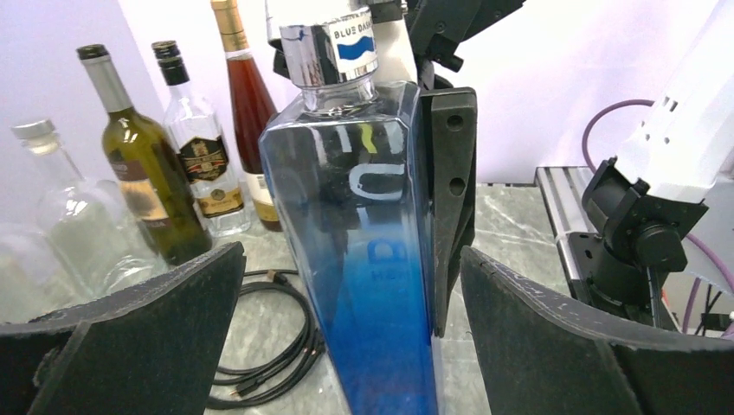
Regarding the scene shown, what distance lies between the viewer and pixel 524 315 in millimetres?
90

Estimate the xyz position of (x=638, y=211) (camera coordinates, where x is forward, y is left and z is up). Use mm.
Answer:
(317, -234, -1)

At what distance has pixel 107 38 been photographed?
2.050 feet

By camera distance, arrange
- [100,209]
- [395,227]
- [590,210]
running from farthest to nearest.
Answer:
[100,209]
[590,210]
[395,227]

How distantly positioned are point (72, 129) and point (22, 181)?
0.356ft

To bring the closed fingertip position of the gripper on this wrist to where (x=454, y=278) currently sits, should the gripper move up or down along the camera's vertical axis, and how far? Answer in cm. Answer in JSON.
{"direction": "down", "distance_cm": 2.3}

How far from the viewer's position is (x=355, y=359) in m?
0.199

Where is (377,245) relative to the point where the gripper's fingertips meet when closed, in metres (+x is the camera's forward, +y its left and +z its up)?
(0.004, -0.011, 0.003)

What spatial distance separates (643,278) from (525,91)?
34.1cm

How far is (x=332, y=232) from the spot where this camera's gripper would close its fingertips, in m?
0.012

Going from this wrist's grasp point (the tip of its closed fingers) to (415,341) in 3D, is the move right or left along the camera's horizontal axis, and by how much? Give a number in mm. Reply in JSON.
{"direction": "right", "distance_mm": 31}

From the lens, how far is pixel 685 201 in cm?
30.7

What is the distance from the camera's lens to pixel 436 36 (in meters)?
0.234

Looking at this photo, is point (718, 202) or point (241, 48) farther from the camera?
point (718, 202)

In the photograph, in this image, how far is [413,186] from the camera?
0.139 m

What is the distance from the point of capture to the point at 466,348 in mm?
378

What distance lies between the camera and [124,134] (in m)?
0.435

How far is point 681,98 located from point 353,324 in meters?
0.307

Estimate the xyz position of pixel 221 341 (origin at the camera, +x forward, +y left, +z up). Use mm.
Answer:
(128, 50, -46)

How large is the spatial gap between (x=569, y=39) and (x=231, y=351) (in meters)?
0.607

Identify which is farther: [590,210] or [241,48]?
[241,48]

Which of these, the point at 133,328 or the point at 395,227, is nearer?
the point at 133,328

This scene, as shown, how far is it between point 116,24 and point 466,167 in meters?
0.723

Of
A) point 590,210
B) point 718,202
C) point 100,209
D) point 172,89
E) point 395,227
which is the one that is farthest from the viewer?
point 718,202

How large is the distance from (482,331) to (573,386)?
5.1 cm

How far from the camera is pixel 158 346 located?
0.292ft

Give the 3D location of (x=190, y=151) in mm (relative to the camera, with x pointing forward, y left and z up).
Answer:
(498, 235, 78)
